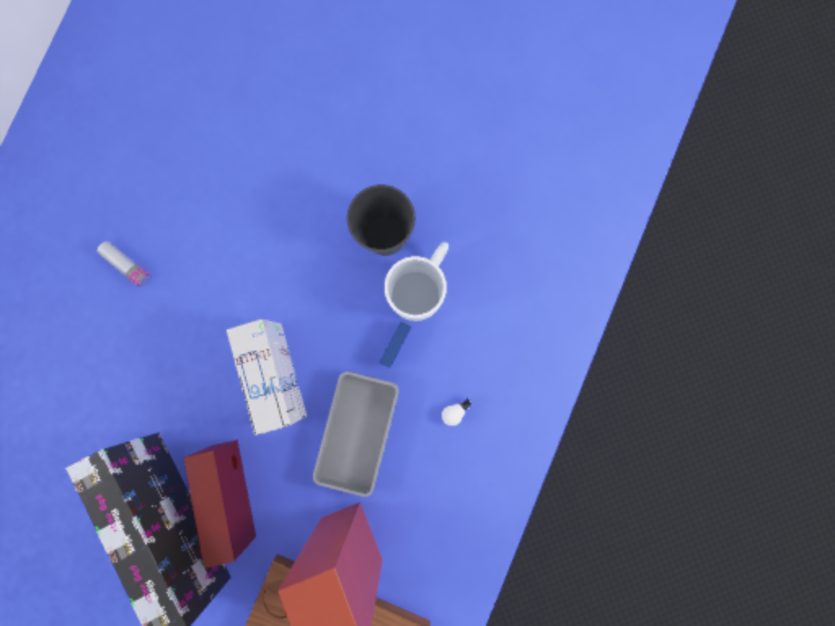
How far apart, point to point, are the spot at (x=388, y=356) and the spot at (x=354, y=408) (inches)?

3.3 inches

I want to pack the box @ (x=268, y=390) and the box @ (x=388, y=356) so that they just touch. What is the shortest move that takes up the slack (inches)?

4.3 inches

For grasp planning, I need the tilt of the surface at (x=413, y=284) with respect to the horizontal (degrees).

0°

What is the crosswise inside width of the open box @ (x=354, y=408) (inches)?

2.7 inches

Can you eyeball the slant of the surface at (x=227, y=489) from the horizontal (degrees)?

88°

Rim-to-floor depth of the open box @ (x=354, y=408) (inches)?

1.1 inches

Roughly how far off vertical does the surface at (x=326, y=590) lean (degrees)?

90°

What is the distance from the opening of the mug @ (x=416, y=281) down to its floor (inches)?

3.5 inches

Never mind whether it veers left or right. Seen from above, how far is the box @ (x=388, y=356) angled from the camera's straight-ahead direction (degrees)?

27°

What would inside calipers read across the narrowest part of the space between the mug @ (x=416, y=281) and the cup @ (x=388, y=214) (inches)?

0.6 inches

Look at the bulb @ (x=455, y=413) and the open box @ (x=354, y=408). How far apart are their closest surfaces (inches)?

2.4 inches

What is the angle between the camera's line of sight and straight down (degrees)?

4°

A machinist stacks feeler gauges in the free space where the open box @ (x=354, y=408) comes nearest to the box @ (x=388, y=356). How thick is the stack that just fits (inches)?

0.7 inches

